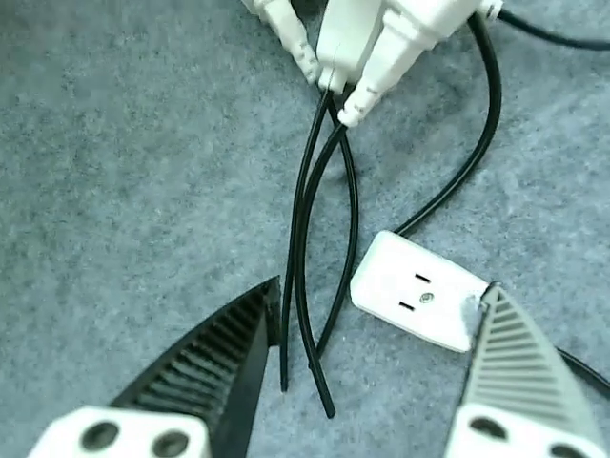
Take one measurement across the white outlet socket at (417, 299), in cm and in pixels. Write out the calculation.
Physical size ≈ 3.0 cm
Edge pixels: (403, 329), (439, 255)
Size in the image = √((439 − 403)² + (329 − 255)²) = 82 px
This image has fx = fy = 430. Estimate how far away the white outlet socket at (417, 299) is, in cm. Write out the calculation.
Distance from the camera = focal length × physical size / size in the image = 430 × 3.0 / 82 = 15.7 cm
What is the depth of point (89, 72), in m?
0.205
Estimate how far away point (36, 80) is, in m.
0.212
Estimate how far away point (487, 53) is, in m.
0.154
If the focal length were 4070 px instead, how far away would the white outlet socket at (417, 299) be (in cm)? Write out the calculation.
Distance from the camera = focal length × physical size / size in the image = 4070 × 3.0 / 82 = 148.9 cm
